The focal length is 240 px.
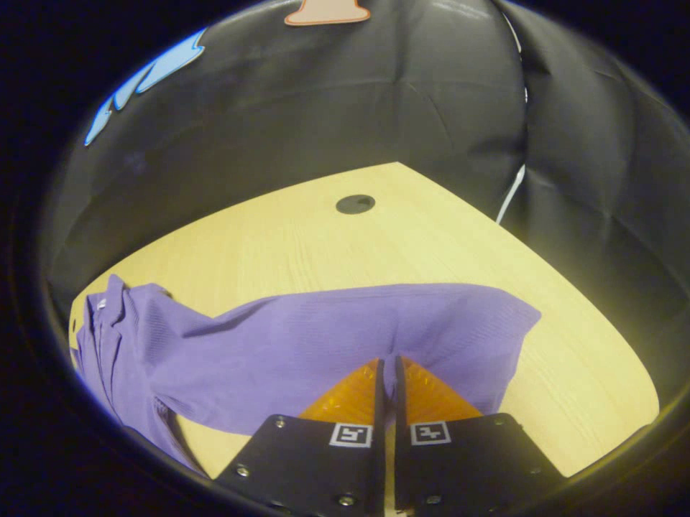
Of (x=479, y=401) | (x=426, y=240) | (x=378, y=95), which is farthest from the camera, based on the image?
(x=378, y=95)

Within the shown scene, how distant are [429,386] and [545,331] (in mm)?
130

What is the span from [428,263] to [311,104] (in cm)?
37.1

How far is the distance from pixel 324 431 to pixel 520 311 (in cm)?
17.1

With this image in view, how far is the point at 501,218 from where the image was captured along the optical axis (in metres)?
0.48

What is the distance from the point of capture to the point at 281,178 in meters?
0.43

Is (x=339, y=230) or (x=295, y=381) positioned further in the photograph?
(x=339, y=230)

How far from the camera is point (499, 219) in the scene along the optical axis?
1.585 feet

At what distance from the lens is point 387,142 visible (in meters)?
0.42

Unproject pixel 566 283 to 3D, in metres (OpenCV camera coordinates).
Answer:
(0.226, 0.028, 0.155)

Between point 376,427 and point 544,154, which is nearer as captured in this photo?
point 376,427

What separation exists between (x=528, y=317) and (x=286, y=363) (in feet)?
0.66

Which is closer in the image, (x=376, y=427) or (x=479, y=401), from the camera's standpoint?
(x=376, y=427)

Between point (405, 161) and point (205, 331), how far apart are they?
483 millimetres

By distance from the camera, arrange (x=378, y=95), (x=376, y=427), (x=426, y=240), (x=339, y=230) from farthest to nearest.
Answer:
(x=378, y=95) → (x=339, y=230) → (x=426, y=240) → (x=376, y=427)

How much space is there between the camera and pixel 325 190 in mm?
398

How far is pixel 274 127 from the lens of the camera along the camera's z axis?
13.47 inches

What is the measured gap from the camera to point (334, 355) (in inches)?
6.29

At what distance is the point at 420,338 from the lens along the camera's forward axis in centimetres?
15.4

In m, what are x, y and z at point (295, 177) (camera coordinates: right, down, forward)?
(-0.105, -0.183, 0.434)

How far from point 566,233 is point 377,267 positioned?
0.41 meters

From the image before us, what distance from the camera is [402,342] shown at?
156mm

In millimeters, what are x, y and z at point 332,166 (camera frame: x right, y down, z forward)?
(-32, -211, 439)
